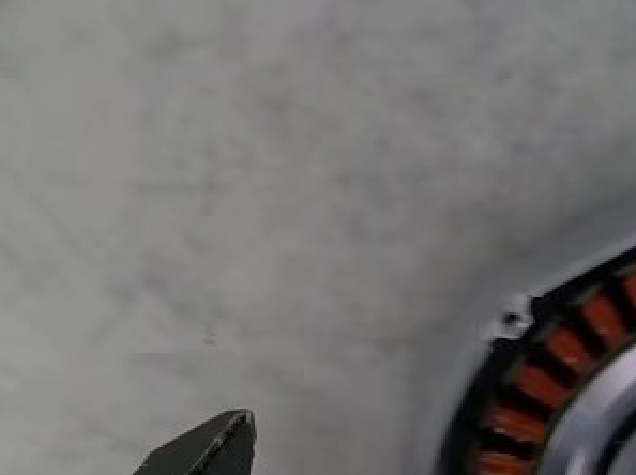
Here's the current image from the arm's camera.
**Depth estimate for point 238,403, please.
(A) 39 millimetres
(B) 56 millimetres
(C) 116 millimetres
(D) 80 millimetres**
(C)

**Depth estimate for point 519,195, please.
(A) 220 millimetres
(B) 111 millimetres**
(B)

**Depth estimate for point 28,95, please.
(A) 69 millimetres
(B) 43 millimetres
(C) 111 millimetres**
(C)

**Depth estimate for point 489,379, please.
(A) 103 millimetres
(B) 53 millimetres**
(A)

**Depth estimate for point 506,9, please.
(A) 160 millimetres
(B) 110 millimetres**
(B)

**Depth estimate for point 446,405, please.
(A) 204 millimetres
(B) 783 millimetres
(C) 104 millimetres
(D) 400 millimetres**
(C)

